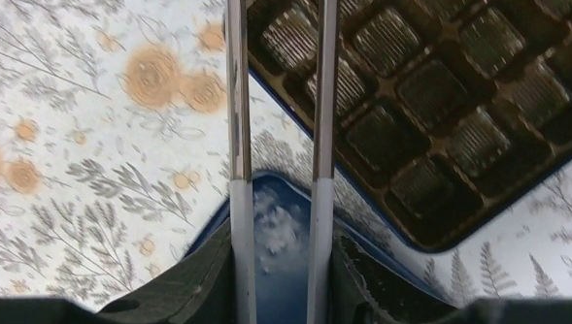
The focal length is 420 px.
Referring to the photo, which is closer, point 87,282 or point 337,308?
point 337,308

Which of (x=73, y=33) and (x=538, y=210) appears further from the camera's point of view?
(x=73, y=33)

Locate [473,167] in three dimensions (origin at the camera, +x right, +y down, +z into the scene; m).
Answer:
(0.120, 0.004, 0.269)

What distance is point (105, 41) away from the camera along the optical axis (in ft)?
1.012

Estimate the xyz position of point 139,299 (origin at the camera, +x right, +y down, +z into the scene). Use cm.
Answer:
(-2.7, 2.6, 7.7)

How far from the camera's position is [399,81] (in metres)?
0.269

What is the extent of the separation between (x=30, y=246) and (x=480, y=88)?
1.174 feet

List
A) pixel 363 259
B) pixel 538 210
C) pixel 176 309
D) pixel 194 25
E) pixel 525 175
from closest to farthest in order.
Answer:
pixel 176 309
pixel 363 259
pixel 525 175
pixel 538 210
pixel 194 25

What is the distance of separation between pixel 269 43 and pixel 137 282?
0.693 ft

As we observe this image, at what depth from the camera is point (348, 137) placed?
279 millimetres

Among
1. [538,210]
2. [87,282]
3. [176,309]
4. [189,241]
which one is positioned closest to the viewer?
[176,309]

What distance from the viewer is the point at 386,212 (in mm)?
232

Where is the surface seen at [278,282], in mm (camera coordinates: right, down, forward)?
(-6, 89, 306)

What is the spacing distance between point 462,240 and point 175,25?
9.17 inches

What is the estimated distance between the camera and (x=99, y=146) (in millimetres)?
321

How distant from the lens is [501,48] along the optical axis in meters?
0.258

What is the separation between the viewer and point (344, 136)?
27.9 centimetres

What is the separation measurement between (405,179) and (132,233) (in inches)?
8.22

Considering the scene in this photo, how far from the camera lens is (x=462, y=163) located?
0.270 meters

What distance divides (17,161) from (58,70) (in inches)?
3.31

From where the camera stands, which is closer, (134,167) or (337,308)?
(337,308)

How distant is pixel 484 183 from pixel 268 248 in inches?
5.92

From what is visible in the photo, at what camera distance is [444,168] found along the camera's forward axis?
270 mm
